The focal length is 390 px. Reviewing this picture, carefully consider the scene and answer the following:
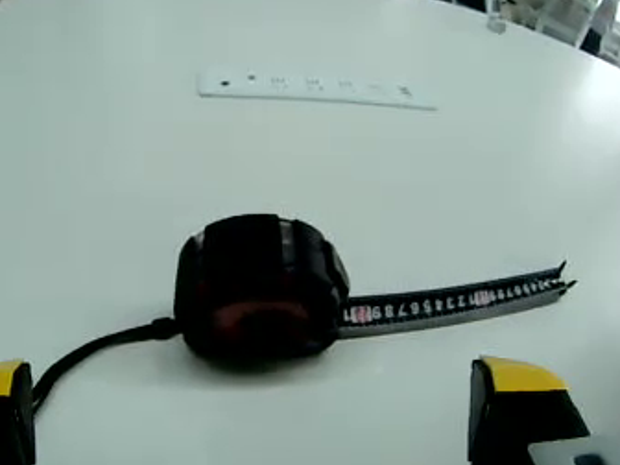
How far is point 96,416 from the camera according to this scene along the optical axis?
17.6 centimetres

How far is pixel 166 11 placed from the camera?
0.52m

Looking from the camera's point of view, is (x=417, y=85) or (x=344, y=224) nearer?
(x=344, y=224)

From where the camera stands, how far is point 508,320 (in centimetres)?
27.2

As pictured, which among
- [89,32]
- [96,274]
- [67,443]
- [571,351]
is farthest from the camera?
[89,32]

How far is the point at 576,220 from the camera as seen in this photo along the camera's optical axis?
14.78 inches

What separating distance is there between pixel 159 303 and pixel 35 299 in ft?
0.28

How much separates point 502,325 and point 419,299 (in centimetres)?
7.9

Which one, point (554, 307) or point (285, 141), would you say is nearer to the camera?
point (554, 307)

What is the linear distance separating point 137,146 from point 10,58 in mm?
294

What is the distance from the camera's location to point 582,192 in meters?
0.41

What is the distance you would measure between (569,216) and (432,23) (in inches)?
21.71

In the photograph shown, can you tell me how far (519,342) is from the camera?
0.857ft

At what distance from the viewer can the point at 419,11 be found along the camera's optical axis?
2.517 ft

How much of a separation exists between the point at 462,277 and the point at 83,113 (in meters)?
0.38

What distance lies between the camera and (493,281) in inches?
11.01

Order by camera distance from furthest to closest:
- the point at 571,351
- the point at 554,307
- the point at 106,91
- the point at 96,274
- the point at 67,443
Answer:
the point at 106,91 > the point at 554,307 > the point at 571,351 > the point at 96,274 > the point at 67,443

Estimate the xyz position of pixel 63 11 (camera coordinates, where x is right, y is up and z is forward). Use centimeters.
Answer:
(-40.7, 35.7, 47.9)

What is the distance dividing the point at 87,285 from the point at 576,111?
31.62 inches

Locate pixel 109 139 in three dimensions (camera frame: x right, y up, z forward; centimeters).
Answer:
(-18.0, 8.0, 31.2)

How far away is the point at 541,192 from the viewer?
1.286 ft

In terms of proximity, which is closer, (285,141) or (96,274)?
(96,274)

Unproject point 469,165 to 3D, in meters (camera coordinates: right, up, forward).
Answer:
(0.173, 0.067, 0.392)
